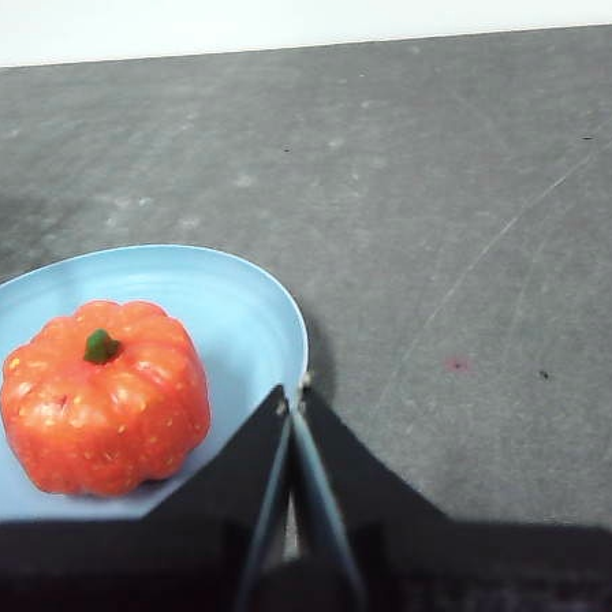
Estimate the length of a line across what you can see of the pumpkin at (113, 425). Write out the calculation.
Actual size ≈ 7.5 cm
Opposite edges: (70, 315), (137, 485)
Size in pixels = sqrt((137 - 70)^2 + (485 - 315)^2) = 183 px
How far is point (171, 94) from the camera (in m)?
0.651
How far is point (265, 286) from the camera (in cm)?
32.0
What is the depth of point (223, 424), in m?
0.272
